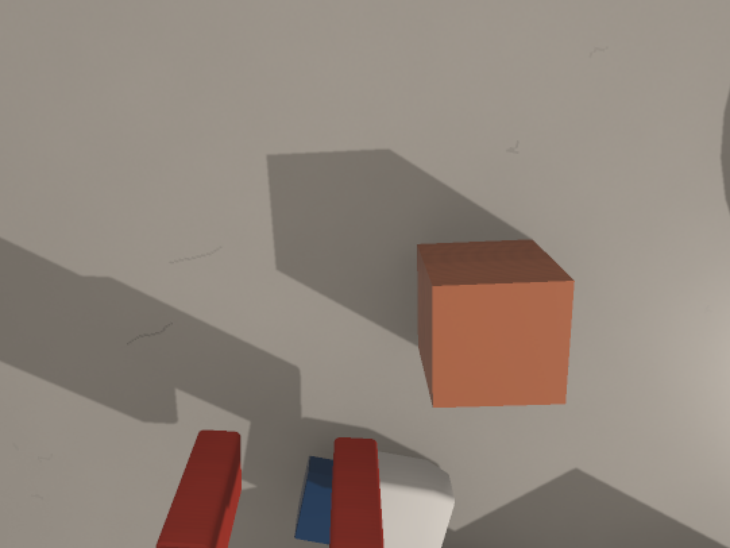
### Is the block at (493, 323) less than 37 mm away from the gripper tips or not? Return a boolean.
False

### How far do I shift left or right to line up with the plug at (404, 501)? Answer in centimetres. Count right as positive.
2.8

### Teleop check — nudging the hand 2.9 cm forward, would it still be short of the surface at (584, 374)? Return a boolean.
False

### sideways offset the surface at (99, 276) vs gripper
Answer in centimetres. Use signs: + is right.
-4.7

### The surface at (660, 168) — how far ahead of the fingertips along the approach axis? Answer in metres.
0.017

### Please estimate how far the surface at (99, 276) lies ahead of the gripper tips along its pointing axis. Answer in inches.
0.6

